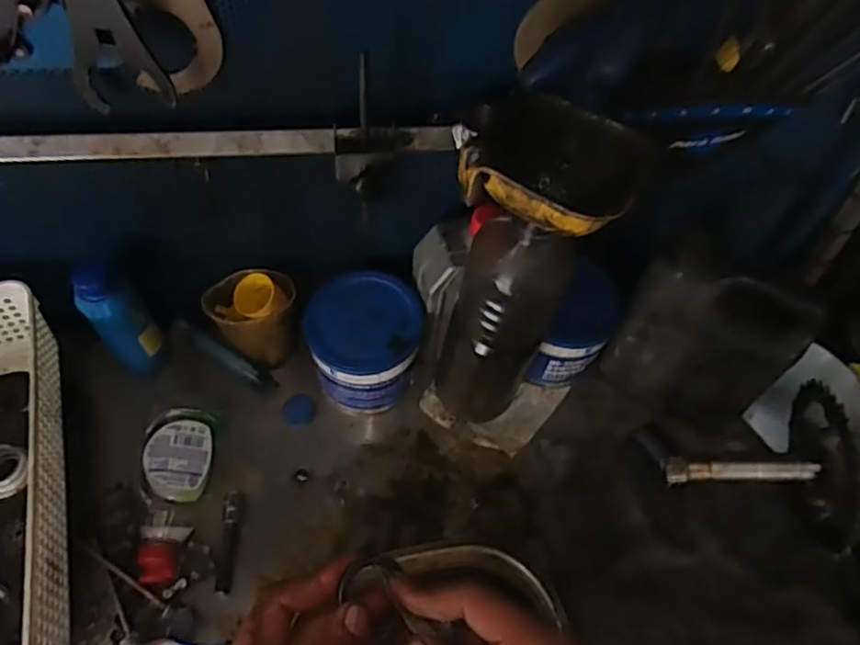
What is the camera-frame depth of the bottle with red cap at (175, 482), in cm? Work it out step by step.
Edge pixels: (175, 407), (167, 588)
Actual size parallel to the image plane ~ 15.6 cm
Size in the image = sqrt((175 - 167)**2 + (588 - 407)**2) = 181 px
Focal length ~ 650 px
Depth = focal length * actual size / size in the image = 650 * 15.6 / 181 = 56.0 cm
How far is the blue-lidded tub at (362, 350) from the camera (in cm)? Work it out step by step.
Edge pixels: (365, 270), (364, 413)
Actual size parallel to the image plane ~ 13.4 cm
Size in the image = sqrt((365 - 364)**2 + (413 - 270)**2) = 143 px
Depth = focal length * actual size / size in the image = 650 * 13.4 / 143 = 60.9 cm
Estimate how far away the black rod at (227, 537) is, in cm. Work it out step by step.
Edge pixels: (236, 491), (220, 592)
Actual size parallel to the image plane ~ 8.9 cm
Size in the image = sqrt((236 - 220)**2 + (592 - 491)**2) = 102 px
Depth = focal length * actual size / size in the image = 650 * 8.9 / 102 = 56.7 cm
